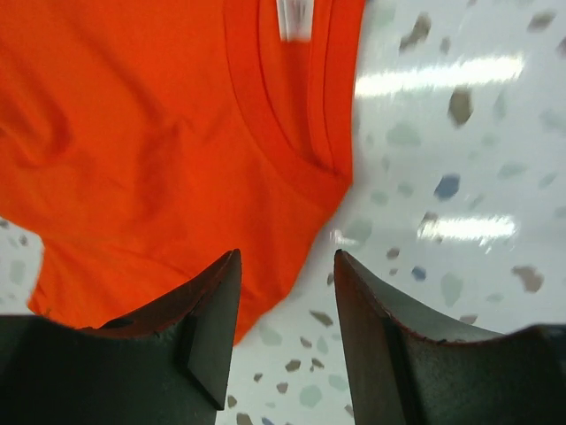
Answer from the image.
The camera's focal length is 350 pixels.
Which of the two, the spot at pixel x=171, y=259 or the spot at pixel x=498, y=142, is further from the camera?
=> the spot at pixel x=171, y=259
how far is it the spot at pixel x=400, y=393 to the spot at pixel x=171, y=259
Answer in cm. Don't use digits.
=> twenty-three centimetres
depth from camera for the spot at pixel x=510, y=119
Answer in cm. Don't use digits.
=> nineteen centimetres
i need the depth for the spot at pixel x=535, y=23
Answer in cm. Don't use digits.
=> eighteen centimetres
